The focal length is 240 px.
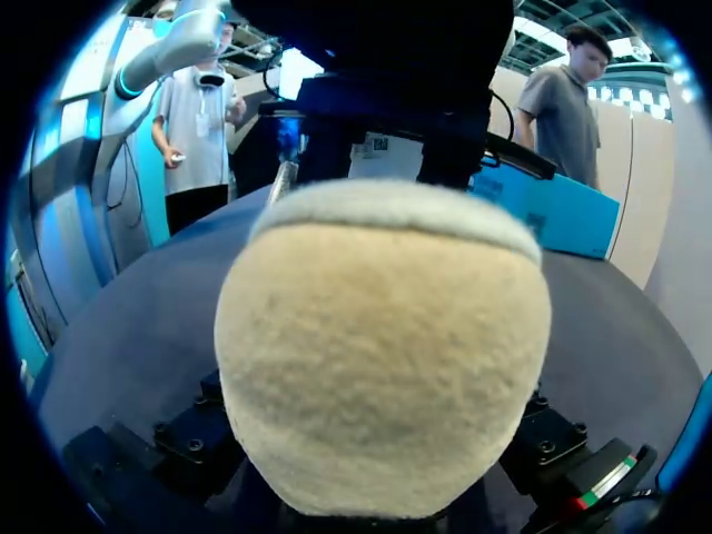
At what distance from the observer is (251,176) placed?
1.66m

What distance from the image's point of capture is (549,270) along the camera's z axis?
27.4 cm

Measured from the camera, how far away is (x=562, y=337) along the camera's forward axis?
159 millimetres

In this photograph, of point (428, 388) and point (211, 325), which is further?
point (211, 325)

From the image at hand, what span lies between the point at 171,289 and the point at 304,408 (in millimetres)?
268

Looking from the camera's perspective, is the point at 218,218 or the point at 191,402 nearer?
the point at 191,402

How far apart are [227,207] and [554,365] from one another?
682mm

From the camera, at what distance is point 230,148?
139.1 centimetres

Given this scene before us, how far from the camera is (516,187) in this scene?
1.059ft

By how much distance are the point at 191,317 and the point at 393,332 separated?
21.2 centimetres

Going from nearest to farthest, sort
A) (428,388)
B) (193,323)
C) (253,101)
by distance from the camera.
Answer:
(428,388) → (193,323) → (253,101)

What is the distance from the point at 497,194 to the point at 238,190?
1.92 meters

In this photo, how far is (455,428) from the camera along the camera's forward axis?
0.120 feet

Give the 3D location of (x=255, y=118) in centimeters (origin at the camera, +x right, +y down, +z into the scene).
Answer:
(-89.5, -119.2, 134.6)

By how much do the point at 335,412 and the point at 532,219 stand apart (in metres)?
0.41

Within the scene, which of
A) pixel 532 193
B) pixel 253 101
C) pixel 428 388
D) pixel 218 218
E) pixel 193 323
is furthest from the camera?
pixel 253 101

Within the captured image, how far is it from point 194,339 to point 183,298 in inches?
2.88

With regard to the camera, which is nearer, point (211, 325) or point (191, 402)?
point (191, 402)

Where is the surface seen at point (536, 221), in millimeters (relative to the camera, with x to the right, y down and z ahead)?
(281, -88, 321)

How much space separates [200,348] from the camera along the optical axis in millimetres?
138

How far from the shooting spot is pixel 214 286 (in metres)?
0.21

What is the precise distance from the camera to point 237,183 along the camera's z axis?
62.54 inches

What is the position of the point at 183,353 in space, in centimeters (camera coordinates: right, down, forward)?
(-14.6, 6.2, 13.0)
